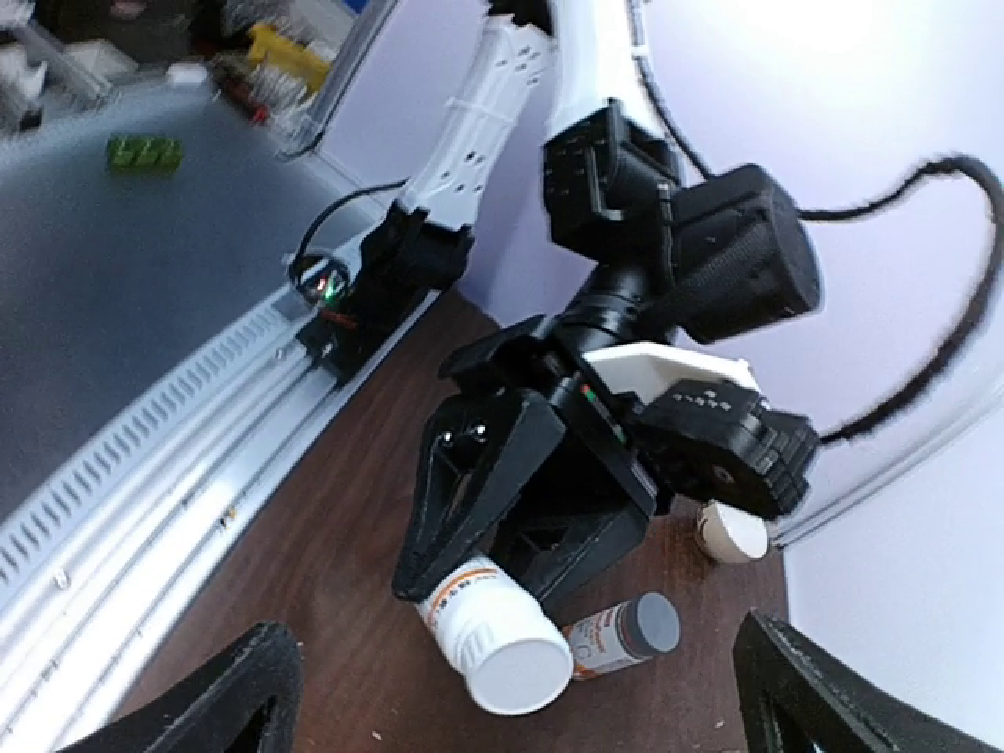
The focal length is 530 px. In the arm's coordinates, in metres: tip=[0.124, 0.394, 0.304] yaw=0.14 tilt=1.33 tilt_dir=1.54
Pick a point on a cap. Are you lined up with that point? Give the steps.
Cap: at (518, 665)
Going straight down, the gripper lands at: (251, 751)
Offset right in the picture ≈ 0.025 m
Offset up in the picture ≈ 0.013 m
Picture right, in the arm's axes = (cos(yaw), sin(yaw)) = (cos(0.14), sin(0.14)) = (0.990, 0.140)
Picture up, in the arm's axes = (-sin(yaw), cos(yaw)) = (-0.140, 0.990)
Move = offset right · picture right + offset up · picture up = 0.025 · (0.990, 0.140) + 0.013 · (-0.140, 0.990) = (0.023, 0.016) m
New position = tip + move = (0.124, 0.394) + (0.023, 0.016) = (0.147, 0.410) m
Length of the move = √(0.023² + 0.016²) = 0.028 m
Lined up (within 0.02 m)? 0.028 ≥ 0.02, so no
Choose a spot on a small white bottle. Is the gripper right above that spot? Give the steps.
Small white bottle: at (493, 631)
Going straight down, the gripper lands at: (251, 751)
Offset right in the picture ≈ 0.017 m
Offset up in the picture ≈ 0.021 m
Picture right, in the arm's axes = (cos(yaw), sin(yaw)) = (cos(0.14), sin(0.14)) = (0.990, 0.140)
Picture up, in the arm's axes = (-sin(yaw), cos(yaw)) = (-0.140, 0.990)
Move = offset right · picture right + offset up · picture up = 0.017 · (0.990, 0.140) + 0.021 · (-0.140, 0.990) = (0.014, 0.023) m
New position = tip + move = (0.124, 0.394) + (0.014, 0.023) = (0.138, 0.417) m
Length of the move = √(0.014² + 0.023²) = 0.027 m
Lined up (within 0.02 m)? 0.027 ≥ 0.02, so no
